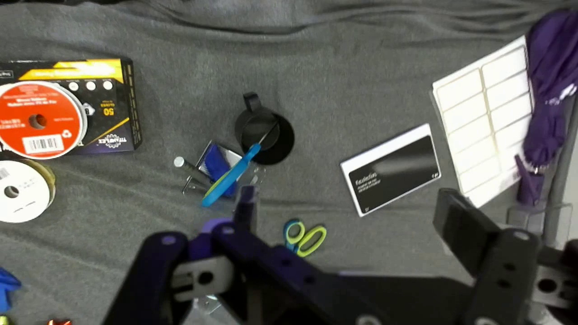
Input: How far away from the viewer does pixel x=422, y=257 sit in mm? Just the number.
Output: 757
Input: I'm wondering how far pixel x=30, y=266 is from pixel x=331, y=183. Answer in mm. Just the number.
Output: 539
Input: In this photo, does pixel x=419, y=76 lie less than 300 mm from the point the shot was taken from?
Output: No.
Input: If I'm looking through this camera, how far away is pixel x=286, y=184 in mm? Just the number.
Output: 626
Input: Does pixel x=337, y=123 fall at a range of less than 500 mm from the camera?
Output: No.
Input: Work out how far pixel x=24, y=206 is from the camera's viewpoint. Answer in mm. Just the number.
Output: 505
Input: How distant is pixel x=337, y=123 from pixel x=422, y=257 in mm? Just the number.
Output: 382
